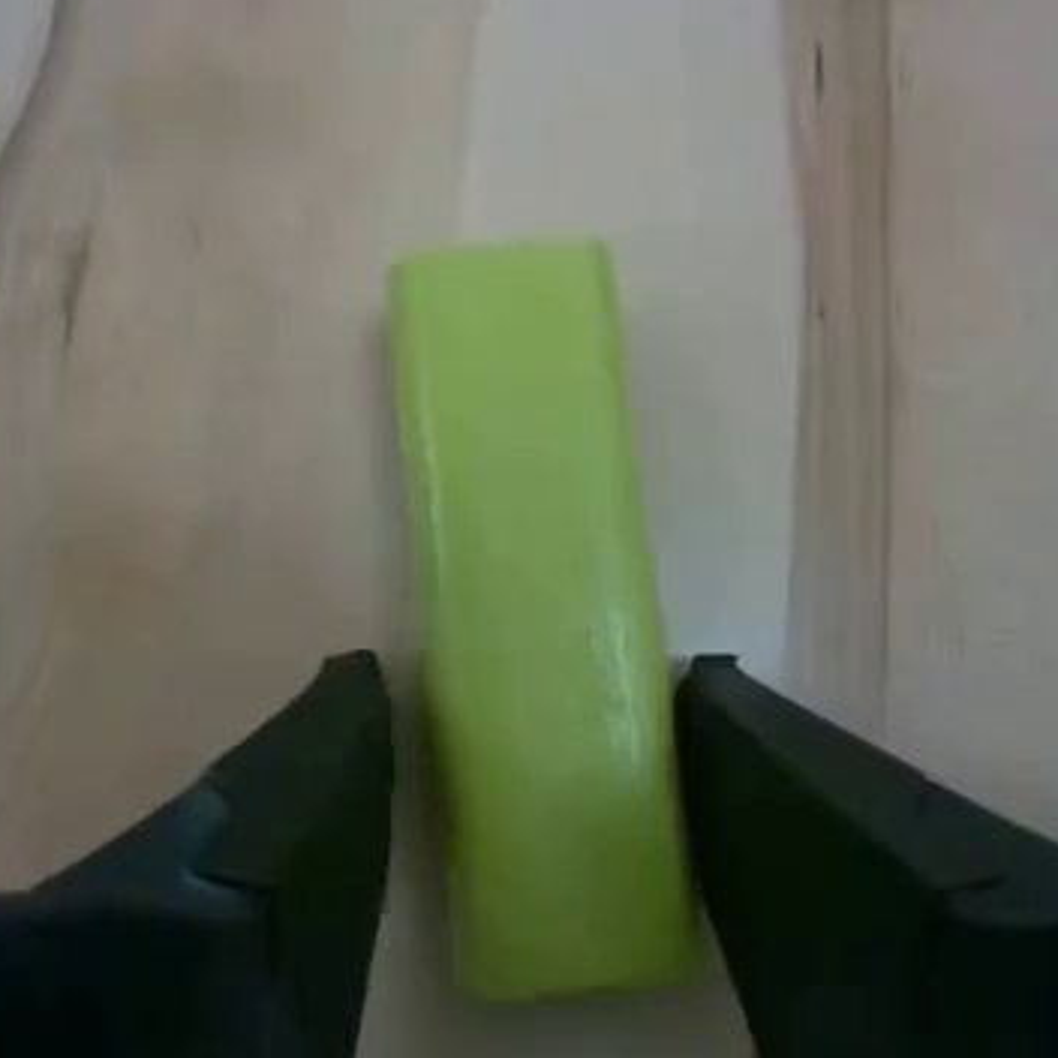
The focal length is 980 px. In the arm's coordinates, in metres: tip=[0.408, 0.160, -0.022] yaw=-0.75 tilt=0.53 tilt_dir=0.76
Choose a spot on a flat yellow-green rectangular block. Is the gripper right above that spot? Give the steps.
Flat yellow-green rectangular block: pixel (527, 725)
Spot straight below the gripper: (537, 696)
Gap right in the image ≈ -0.004 m
Gap up in the image ≈ -0.003 m
Image right, in the arm's axes = (cos(yaw), sin(yaw)) = (cos(-0.75), sin(-0.75)) = (0.732, -0.682)
Image up, in the arm's axes = (-sin(yaw), cos(yaw)) = (0.682, 0.732)
Move = gap right × image right + gap up × image up = -0.004 × (0.732, -0.682) + (-0.003) × (0.682, 0.732) = (-0.005, 0.001) m
New position = tip + move = (0.408, 0.160) + (-0.005, 0.001) = (0.403, 0.161) m
Length of the move = √((-0.005)² + 0.001²) = 0.005 m
Lined up (within 0.02 m)? 0.005 < 0.02, so yes
